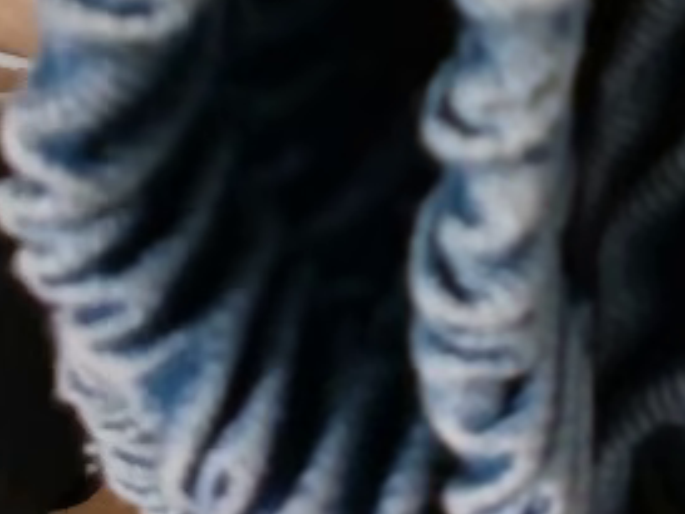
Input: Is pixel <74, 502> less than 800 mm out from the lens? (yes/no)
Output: Yes.
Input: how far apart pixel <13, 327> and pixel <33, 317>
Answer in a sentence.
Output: The actual distance between pixel <13, 327> and pixel <33, 317> is close to 8 mm.
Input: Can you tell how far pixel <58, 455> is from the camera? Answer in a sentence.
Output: Pixel <58, 455> sits 585 mm from the camera.
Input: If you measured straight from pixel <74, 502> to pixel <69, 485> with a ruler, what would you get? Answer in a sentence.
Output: Between pixel <74, 502> and pixel <69, 485>, the distance is 19 mm.
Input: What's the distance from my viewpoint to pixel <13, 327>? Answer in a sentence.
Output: Judging by eye, pixel <13, 327> is 553 mm from the camera.
